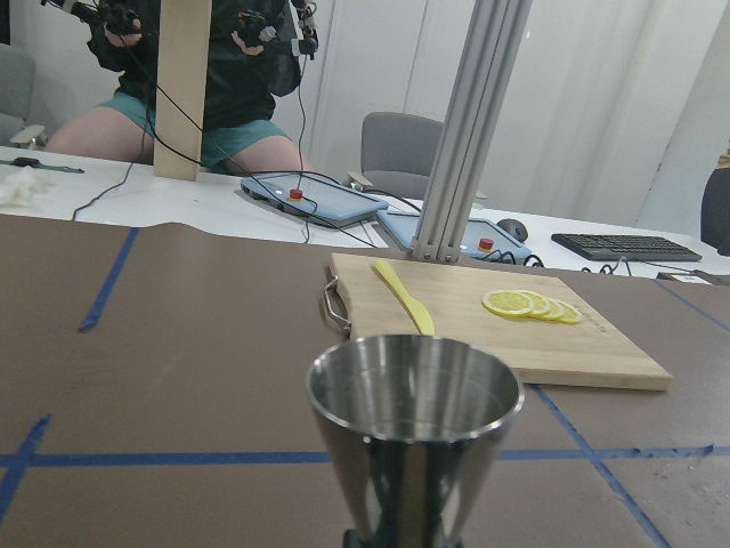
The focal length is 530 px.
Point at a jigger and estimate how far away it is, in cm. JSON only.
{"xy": [414, 410], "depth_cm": 14.6}
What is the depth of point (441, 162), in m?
0.689
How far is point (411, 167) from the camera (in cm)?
236.6
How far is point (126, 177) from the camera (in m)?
1.182
